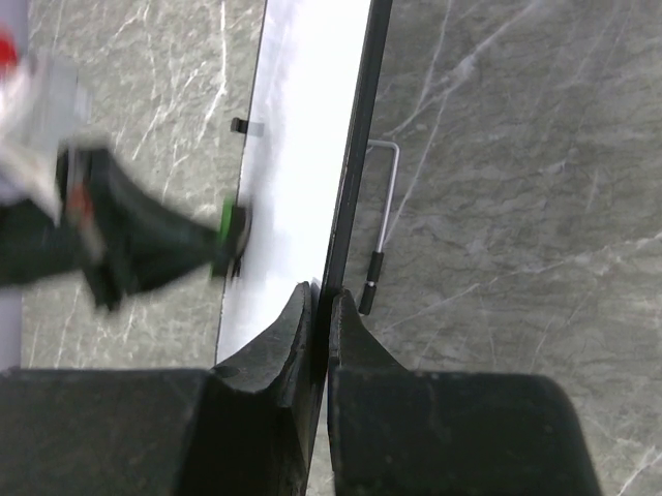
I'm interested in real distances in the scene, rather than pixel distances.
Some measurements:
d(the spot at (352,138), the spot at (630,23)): 0.25 m.
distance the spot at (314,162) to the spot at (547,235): 0.20 m.
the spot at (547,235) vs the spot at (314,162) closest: The spot at (314,162).
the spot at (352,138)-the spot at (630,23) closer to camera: The spot at (352,138).
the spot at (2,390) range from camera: 0.03 m.
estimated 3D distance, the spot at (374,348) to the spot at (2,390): 0.07 m.
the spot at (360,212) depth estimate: 0.36 m.
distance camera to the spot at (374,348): 0.09 m.
